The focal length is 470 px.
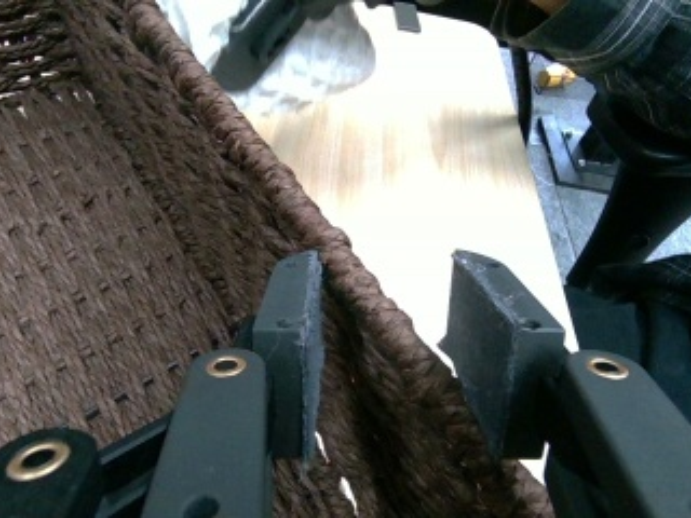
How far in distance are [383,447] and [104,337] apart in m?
0.145

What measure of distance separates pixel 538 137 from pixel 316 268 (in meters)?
1.615

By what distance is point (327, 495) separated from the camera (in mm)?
190

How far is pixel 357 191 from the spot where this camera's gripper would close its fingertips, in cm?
18.0

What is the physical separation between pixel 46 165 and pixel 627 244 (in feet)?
1.514

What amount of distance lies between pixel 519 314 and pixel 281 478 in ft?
0.507

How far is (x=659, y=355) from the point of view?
34.0 cm

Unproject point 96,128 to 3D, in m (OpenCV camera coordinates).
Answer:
(-0.142, -0.074, 0.266)

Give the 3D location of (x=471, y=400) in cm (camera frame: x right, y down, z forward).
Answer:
(2.4, 2.7, 8.9)

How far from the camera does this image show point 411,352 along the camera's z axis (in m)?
0.092

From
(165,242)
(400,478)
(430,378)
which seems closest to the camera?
(430,378)

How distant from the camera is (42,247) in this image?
22.6 centimetres

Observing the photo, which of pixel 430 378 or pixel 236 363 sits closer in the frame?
pixel 236 363

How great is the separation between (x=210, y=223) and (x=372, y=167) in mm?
136

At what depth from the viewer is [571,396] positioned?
6.7 centimetres

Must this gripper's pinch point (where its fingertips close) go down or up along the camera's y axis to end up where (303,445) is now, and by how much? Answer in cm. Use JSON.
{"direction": "down", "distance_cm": 2.3}

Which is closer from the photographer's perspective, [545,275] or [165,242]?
[165,242]

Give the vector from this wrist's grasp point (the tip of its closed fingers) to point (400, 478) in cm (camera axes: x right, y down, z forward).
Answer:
(0.5, 5.2, 1.3)

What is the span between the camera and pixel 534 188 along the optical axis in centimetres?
31.8

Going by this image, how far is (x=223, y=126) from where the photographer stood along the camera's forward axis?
0.144 m

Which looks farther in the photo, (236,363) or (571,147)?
(571,147)

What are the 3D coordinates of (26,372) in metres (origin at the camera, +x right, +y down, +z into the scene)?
(-0.135, 0.048, 0.197)

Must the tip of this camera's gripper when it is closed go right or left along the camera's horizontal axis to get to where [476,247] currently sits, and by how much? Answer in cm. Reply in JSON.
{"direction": "right", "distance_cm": 6.8}

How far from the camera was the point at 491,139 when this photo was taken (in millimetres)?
340

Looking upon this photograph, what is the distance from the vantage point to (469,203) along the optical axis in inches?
11.70

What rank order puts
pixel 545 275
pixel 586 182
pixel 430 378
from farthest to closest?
pixel 586 182 → pixel 545 275 → pixel 430 378

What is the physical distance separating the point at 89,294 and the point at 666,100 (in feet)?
1.102
